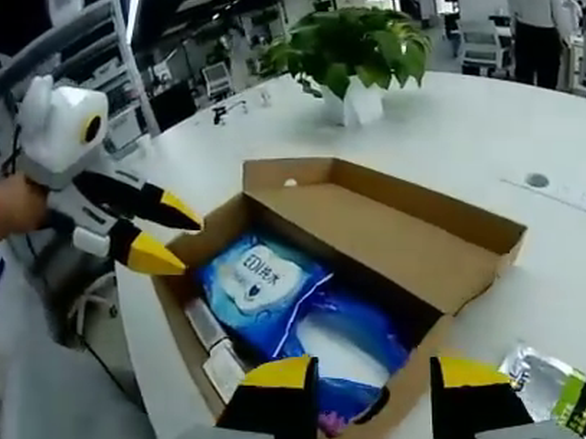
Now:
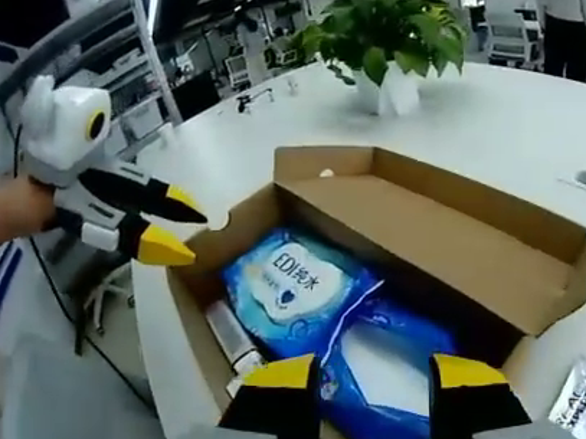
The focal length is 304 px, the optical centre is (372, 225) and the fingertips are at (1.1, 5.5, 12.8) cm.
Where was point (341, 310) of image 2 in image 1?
[296, 299]
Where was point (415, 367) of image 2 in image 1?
[359, 346]
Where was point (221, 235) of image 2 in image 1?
[197, 239]
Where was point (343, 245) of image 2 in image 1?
[301, 246]
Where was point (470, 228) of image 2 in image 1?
[415, 228]
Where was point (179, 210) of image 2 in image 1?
[172, 216]
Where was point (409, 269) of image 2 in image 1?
[355, 265]
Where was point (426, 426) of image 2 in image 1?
[365, 394]
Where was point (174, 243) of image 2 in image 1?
[163, 252]
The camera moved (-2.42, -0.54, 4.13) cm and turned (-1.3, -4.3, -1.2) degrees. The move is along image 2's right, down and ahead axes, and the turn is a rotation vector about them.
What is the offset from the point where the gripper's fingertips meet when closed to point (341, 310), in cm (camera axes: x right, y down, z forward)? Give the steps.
Same point in image 1: (296, 299)
Lens distortion: too large to triangulate
Depth ≈ 22.1 cm
Right of the camera ≈ -2.3 cm
Down from the camera ≈ 6.4 cm
Offset = (right, down, depth) − fingertips = (-2.3, 6.4, 22.1) − (1.1, 5.5, 12.8) = (-3.4, 0.9, 9.3) cm
Is that point where the fingertips would close? no
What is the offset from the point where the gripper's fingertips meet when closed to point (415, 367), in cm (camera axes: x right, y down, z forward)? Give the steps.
Same point in image 1: (359, 346)
Lens distortion: too large to triangulate
Depth ≈ 18.5 cm
Right of the camera ≈ 2.9 cm
Down from the camera ≈ 9.5 cm
Offset = (right, down, depth) − fingertips = (2.9, 9.5, 18.5) − (1.1, 5.5, 12.8) = (1.8, 4.0, 5.7) cm
Is that point where the fingertips would close? no
